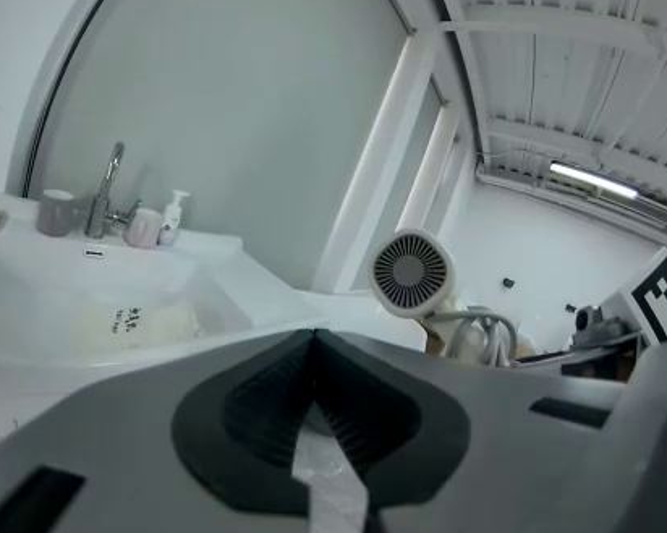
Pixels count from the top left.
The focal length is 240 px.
Is the point at (340, 94) further away from the camera than the bag located at (135, 324)? Yes.
which one closer to camera, the point at (208, 101) or the point at (352, 177)? The point at (208, 101) is nearer.
Say how far the bag located at (135, 324) is from the point at (208, 101). Report lengths in cm. About 76.8 centimetres, straight-line.
What's the distance to the point at (143, 217) from the camera position? Report lengths in cm. Roughly 52.5 centimetres from the viewpoint.
How far from the camera would you say the point at (287, 203) is? Report lengths in cm. Somewhere near 122.7 centimetres.
Is the point at (127, 336) less than 20 centimetres from the camera? No.
Estimate the real-world distance between the point at (352, 177) and the point at (287, 203). Report lengths in cm. Estimated: 59.5 centimetres.
